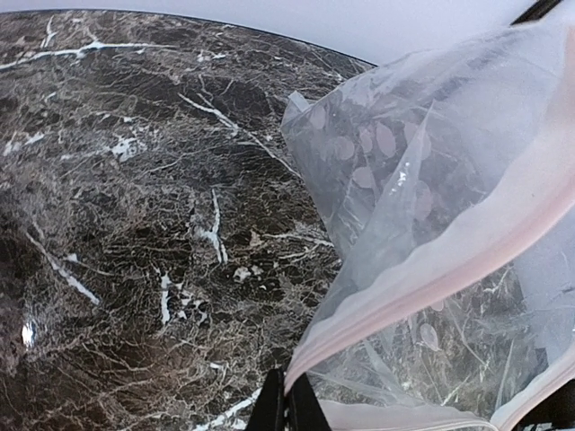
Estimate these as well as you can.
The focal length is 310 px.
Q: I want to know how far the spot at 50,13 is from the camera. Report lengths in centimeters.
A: 27.0 centimeters
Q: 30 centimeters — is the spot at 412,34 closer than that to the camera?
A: no
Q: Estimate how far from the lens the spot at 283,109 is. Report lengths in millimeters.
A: 373 millimeters
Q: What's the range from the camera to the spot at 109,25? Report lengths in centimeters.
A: 30.4 centimeters
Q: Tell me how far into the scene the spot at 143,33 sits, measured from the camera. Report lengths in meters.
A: 0.323 meters
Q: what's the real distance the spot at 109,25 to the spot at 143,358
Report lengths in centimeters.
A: 38.8 centimeters
